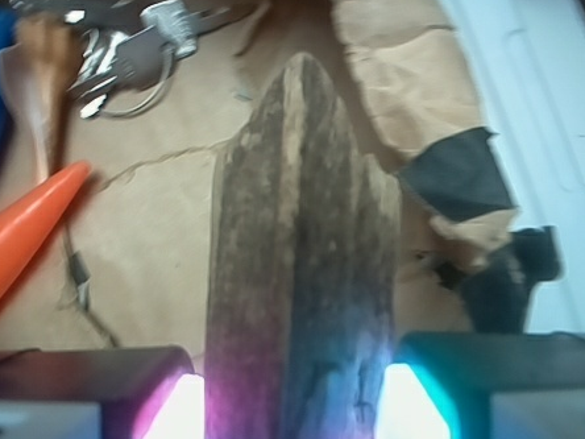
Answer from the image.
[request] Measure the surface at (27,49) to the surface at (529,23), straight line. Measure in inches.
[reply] Around 9.4 inches.
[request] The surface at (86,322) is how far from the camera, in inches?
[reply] Its depth is about 7.7 inches.
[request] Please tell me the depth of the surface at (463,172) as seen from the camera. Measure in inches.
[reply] Roughly 4.0 inches from the viewpoint.
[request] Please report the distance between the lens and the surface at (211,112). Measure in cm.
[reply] It's 20.8 centimetres away.
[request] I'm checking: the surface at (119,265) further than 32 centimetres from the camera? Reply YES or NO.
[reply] NO
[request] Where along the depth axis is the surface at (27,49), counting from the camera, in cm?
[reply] It's roughly 18.0 centimetres from the lens.
